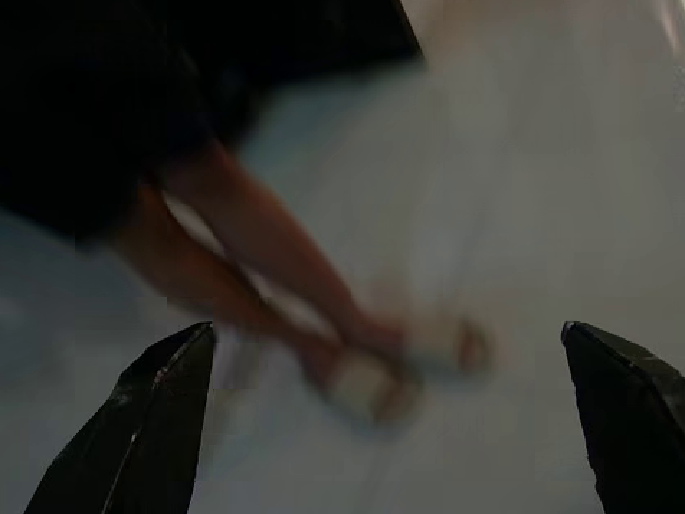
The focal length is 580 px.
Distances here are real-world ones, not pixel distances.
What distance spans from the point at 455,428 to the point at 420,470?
3.23 inches

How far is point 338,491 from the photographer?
0.914 meters

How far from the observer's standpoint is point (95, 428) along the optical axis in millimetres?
79

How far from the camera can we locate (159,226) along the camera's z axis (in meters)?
0.947

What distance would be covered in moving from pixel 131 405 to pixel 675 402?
0.077 metres

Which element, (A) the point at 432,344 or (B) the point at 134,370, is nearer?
(B) the point at 134,370

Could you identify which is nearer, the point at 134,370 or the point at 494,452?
the point at 134,370

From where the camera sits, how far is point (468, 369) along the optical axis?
0.938 m

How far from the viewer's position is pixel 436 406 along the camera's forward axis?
92.5 cm

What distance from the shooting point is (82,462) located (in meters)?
0.074

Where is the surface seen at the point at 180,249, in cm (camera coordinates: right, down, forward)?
(-26.9, -1.0, 98.4)

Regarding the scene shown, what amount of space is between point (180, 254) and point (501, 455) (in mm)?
598

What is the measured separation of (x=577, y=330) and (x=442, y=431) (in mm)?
834

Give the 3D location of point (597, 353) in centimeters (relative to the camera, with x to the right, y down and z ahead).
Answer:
(4.4, 1.7, 10.0)

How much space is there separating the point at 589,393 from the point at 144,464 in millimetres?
74

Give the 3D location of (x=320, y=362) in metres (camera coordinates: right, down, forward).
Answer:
(-0.042, 0.203, 1.115)

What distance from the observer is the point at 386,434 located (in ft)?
3.078

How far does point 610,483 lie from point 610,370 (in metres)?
0.018

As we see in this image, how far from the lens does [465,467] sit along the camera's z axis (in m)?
0.850

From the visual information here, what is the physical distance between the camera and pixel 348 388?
40.67 inches
